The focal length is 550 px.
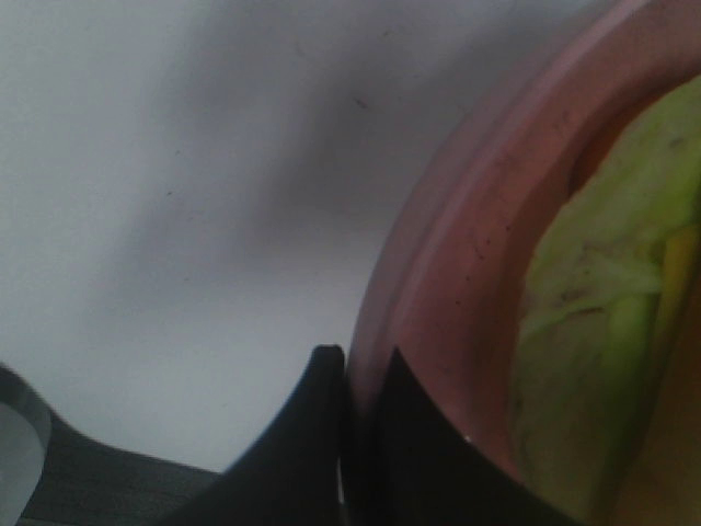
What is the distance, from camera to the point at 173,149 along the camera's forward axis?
0.614 feet

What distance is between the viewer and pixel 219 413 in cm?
22.8

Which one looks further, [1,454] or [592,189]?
[1,454]

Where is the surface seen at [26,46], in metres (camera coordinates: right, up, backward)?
(-0.096, 0.058, -0.164)

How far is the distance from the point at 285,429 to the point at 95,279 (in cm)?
13.8

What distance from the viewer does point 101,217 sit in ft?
0.61

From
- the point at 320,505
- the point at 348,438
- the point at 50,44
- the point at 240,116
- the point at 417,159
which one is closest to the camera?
the point at 320,505

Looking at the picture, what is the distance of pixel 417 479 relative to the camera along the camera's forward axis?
0.226 feet

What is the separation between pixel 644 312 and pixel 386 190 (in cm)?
12.3

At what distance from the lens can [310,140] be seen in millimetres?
202

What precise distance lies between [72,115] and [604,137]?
15.3 cm

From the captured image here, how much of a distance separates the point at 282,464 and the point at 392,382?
0.097 feet

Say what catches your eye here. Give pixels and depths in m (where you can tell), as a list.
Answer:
- sandwich [597,330]: 0.110 m
- pink plate [460,242]

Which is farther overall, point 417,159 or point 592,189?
point 417,159

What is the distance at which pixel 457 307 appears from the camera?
0.12 metres

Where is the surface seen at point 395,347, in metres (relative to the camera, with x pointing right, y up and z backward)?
(0.009, -0.020, -0.105)

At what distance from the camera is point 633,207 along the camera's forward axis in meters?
0.11

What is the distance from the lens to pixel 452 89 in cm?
21.3
